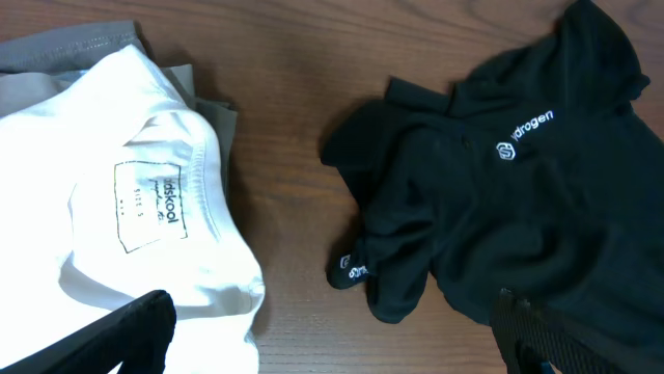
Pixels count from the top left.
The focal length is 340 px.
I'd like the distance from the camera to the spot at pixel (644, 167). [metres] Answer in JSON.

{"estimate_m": 0.402}

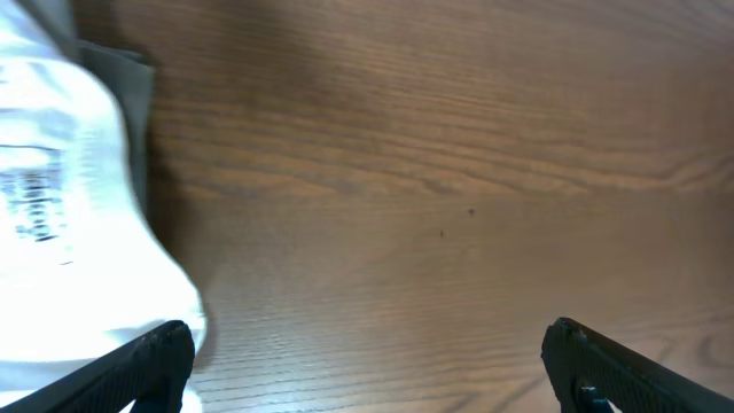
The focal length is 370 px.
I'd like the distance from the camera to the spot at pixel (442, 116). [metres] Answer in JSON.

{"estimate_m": 0.344}

